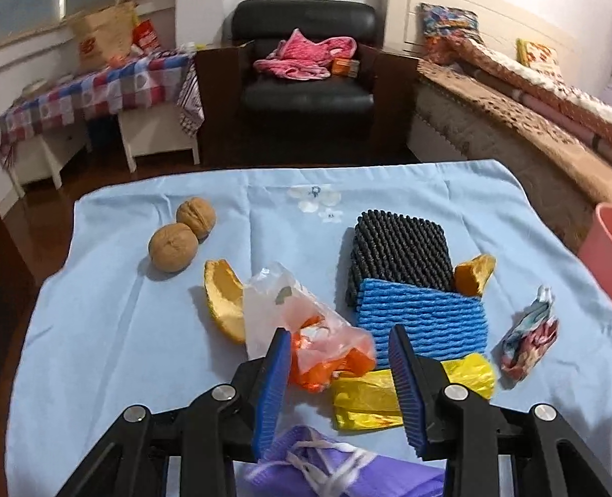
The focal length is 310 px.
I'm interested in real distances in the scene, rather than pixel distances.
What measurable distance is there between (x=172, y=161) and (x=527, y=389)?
1549 mm

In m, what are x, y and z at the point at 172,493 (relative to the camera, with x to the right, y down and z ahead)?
(-0.073, 0.123, 0.109)

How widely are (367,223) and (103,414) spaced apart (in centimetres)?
23.4

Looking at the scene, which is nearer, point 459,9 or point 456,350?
point 456,350

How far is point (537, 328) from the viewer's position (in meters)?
0.165

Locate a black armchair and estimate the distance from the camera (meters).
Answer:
(306, 57), 1.245 meters

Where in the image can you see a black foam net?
(401, 247)

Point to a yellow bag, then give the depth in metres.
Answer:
(369, 399), 0.139 metres

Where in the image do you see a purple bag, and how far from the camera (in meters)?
[349, 476], 0.104 meters

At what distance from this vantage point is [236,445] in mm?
62

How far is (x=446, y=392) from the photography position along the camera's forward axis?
7.0 centimetres

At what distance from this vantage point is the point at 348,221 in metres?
0.270

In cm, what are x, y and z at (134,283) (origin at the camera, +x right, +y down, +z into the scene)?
(-13.2, 2.6, 20.8)

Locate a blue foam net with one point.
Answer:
(421,319)

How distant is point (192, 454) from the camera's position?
0.054 metres

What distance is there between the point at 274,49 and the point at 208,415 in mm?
1629

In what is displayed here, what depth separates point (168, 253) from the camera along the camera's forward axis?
20.4 centimetres

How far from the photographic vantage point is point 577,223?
0.460 metres

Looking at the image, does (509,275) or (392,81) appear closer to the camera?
(509,275)

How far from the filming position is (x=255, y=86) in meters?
1.132

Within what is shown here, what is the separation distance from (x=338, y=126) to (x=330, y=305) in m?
1.148

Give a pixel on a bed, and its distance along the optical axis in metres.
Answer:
[564,117], 0.648 metres
